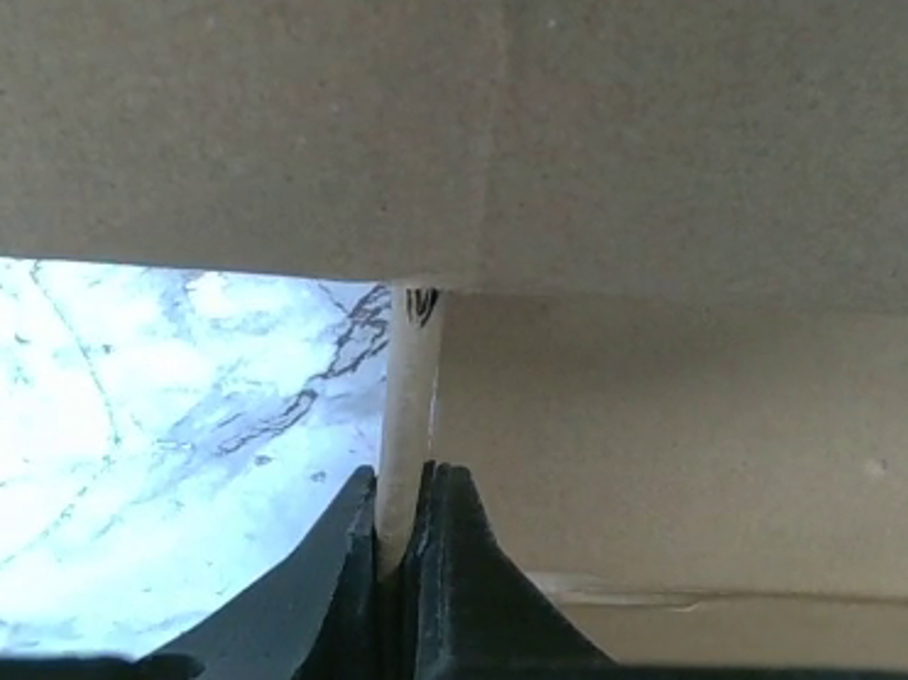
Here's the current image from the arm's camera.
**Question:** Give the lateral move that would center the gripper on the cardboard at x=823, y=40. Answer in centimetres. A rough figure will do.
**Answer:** Right by 3 centimetres.

